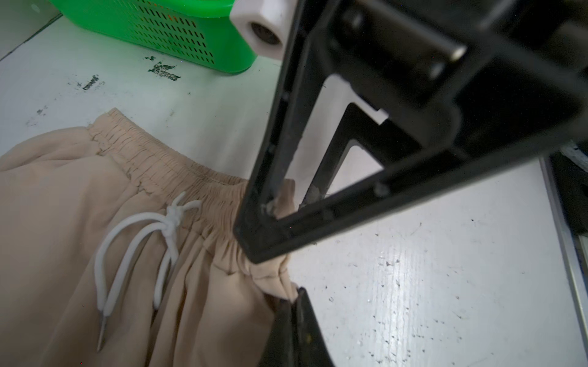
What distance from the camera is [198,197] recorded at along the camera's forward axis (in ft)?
0.61

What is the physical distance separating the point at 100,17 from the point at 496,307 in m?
0.53

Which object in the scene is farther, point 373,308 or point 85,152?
point 85,152

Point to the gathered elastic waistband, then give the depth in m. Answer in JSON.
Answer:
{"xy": [178, 171], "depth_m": 0.200}

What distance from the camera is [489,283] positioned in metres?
0.18

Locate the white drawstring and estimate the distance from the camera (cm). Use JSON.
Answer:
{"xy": [171, 219], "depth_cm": 16.9}

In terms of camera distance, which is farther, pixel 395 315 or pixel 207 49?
pixel 207 49

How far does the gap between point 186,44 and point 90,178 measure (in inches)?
6.94

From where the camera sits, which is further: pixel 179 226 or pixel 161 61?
pixel 161 61

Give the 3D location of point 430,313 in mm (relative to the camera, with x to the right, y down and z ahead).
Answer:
(116, 106, 173)

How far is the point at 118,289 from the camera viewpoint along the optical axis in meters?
0.15

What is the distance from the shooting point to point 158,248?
167 mm

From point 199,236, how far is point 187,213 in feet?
0.08

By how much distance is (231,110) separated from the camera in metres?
0.26

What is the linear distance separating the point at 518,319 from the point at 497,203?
100mm

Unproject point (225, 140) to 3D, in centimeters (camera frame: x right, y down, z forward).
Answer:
(-7.8, -4.2, 23.9)

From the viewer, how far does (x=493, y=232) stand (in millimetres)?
204

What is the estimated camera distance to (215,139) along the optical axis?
24.0 cm

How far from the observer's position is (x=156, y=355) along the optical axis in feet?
0.44
